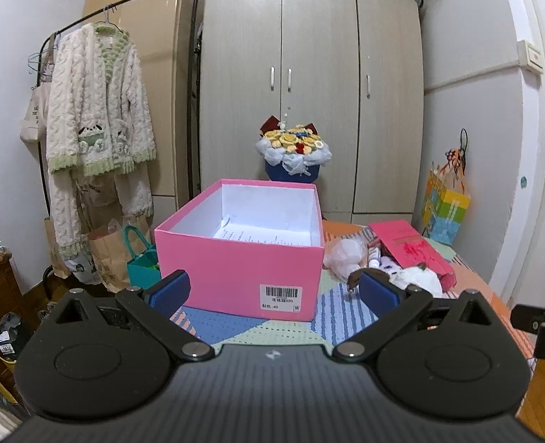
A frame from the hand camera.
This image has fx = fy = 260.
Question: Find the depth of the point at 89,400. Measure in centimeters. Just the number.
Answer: 3.6

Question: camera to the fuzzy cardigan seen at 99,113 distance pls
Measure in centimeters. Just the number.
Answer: 79.3

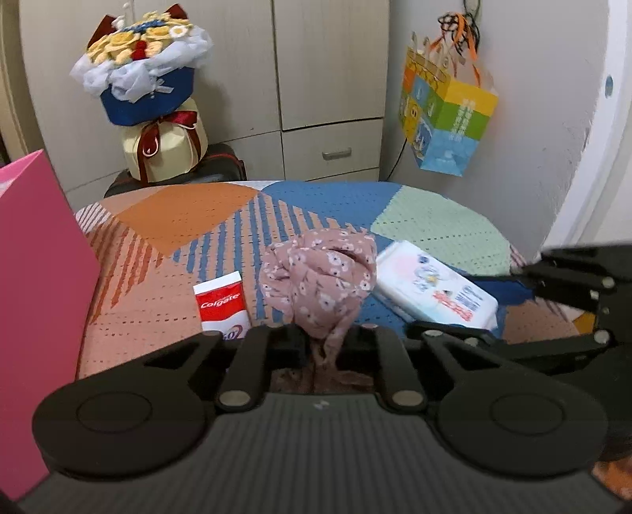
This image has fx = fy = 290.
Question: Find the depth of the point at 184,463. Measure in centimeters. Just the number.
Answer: 3.8

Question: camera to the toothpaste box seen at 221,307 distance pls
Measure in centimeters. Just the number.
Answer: 16.7

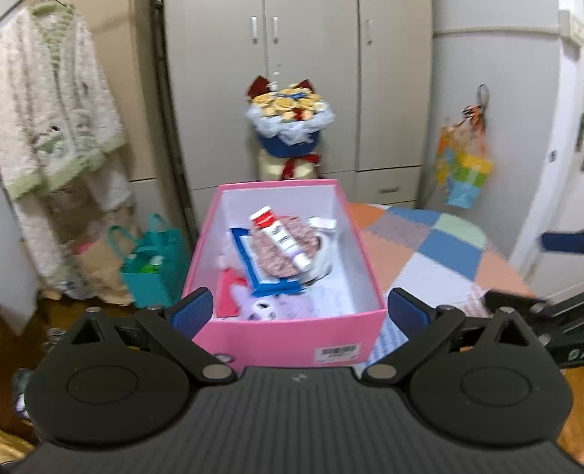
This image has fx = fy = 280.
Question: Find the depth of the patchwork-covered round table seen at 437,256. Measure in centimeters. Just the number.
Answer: 46.6

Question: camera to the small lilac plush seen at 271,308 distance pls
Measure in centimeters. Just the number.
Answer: 33.7

